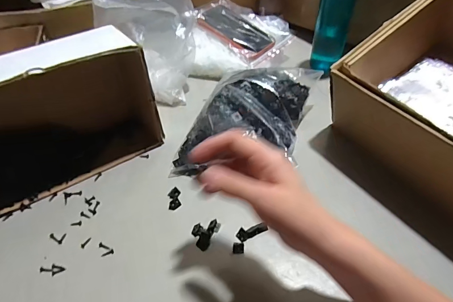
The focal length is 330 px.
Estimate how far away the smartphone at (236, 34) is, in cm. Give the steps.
Edge pixels: (202, 8), (266, 52)
Actual size across the view ≈ 15.5 cm
Size in pixels = √((266 - 202)² + (52 - 8)²) = 78 px
Depth = focal length · actual size / size in pixels = 330 · 15.5 / 78 = 65.6 cm
